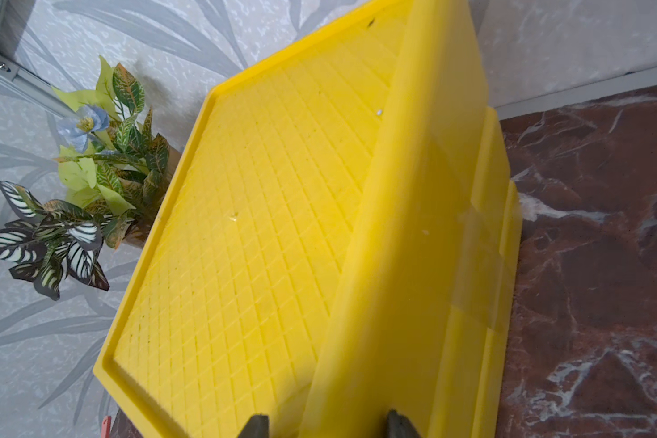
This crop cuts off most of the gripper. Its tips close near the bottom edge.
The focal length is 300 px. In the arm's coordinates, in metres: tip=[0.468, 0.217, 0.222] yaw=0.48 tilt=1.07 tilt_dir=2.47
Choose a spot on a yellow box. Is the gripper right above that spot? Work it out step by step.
Yellow box: at (254, 219)
Spot straight below the gripper: (327, 428)
Offset right in the picture ≈ -0.042 m
Offset up in the picture ≈ 0.086 m
Picture right, in the arm's axes = (cos(yaw), sin(yaw)) = (cos(0.48), sin(0.48)) = (0.887, 0.462)
Picture up, in the arm's axes = (-sin(yaw), cos(yaw)) = (-0.462, 0.887)
Move = offset right × picture right + offset up × picture up = -0.042 × (0.887, 0.462) + 0.086 × (-0.462, 0.887) = (-0.077, 0.057) m
Goal = tip + move = (0.468, 0.217) + (-0.077, 0.057) = (0.391, 0.274) m
Distance to move = √((-0.077)² + 0.057²) = 0.096 m
Lined up (within 0.02 m)? 0.096 ≥ 0.02, so no
